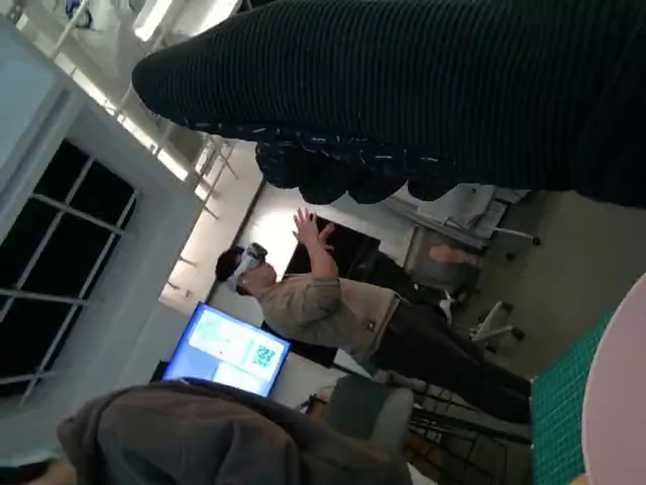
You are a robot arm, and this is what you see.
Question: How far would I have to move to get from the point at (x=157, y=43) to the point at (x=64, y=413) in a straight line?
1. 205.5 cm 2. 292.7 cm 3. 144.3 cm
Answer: 2.

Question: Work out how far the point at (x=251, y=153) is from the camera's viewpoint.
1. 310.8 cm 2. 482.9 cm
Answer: 2.

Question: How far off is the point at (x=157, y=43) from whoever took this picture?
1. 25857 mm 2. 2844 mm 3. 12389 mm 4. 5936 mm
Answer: 2.

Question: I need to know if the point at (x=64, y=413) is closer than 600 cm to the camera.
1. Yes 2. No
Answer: 1.

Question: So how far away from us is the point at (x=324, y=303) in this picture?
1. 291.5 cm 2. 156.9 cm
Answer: 2.

